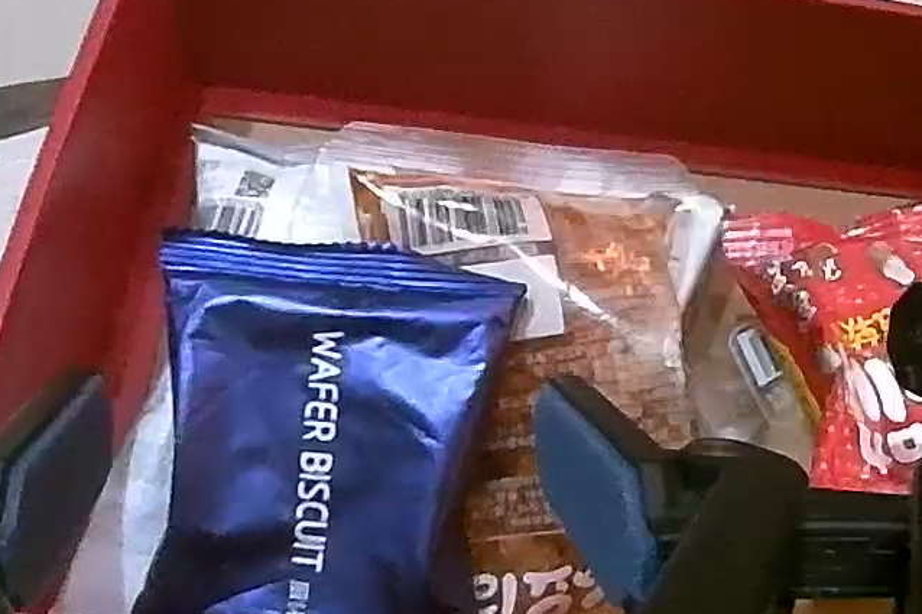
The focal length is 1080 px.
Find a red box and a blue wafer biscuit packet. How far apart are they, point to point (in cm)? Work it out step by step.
Red box: pixel (224, 18), depth ≈ 30.2 cm
Blue wafer biscuit packet: pixel (328, 370), depth ≈ 22.2 cm
Gap across the image ≈ 8.8 cm
Depth gap = 30.2 − 22.2 = 8.0 cm
Distance = √(gap across the image² + depth gap²) = √(8.8² + 8.0²) = 11.9 cm
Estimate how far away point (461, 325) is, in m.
0.222
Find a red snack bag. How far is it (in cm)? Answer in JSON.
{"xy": [875, 428], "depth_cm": 19.6}
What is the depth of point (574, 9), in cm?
28.4
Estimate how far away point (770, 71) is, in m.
0.291
